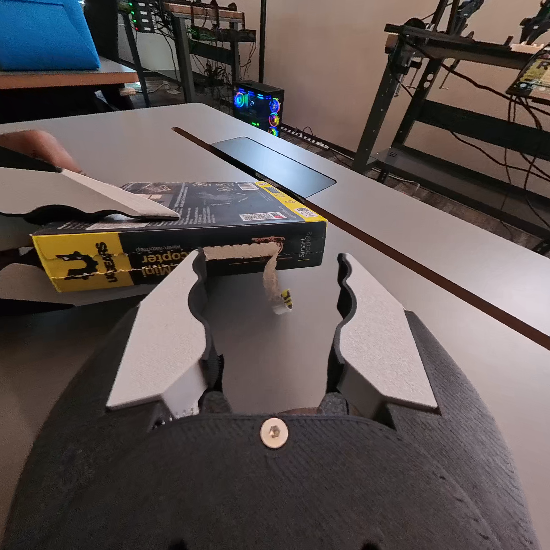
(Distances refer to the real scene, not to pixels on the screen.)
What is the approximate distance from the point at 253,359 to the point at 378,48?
8.953 ft

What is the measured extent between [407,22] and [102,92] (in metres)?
1.31

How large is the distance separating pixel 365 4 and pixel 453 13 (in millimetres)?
1346

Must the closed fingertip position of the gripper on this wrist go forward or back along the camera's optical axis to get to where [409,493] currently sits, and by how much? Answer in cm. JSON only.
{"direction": "back", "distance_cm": 11.0}

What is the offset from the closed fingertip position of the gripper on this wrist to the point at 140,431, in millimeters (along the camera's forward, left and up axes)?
(-100, 30, -51)

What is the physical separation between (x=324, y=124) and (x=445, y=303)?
111.87 inches

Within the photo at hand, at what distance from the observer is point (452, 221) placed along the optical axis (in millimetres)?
360

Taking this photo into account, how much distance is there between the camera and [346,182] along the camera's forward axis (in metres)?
0.41

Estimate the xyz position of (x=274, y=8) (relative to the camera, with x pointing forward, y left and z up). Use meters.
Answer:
(2.272, 0.001, 2.628)

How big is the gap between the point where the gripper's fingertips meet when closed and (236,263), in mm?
26

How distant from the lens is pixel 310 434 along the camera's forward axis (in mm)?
51

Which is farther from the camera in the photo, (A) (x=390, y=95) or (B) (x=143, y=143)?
(A) (x=390, y=95)

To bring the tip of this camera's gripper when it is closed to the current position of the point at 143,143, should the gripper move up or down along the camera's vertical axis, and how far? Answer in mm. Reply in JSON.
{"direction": "up", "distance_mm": 235}

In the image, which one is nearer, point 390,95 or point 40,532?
point 40,532

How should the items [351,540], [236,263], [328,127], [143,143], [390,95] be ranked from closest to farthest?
[351,540] → [236,263] → [143,143] → [390,95] → [328,127]

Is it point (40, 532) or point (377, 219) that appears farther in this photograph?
point (377, 219)

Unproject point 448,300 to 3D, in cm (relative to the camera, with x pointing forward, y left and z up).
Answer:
(24.8, -18.6, -2.8)

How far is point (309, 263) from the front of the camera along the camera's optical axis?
0.17m

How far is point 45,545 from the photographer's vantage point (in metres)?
0.04

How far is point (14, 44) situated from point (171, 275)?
1136 mm

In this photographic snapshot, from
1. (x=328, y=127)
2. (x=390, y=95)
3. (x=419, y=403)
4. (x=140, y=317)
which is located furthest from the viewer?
(x=328, y=127)

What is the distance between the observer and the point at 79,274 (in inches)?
5.25

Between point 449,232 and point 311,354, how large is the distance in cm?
29.7

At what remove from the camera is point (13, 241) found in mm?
152

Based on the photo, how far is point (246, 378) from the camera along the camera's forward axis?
6.92 inches

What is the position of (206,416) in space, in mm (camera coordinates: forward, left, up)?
(53, 16, -33)

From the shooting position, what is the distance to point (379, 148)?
7.443 feet
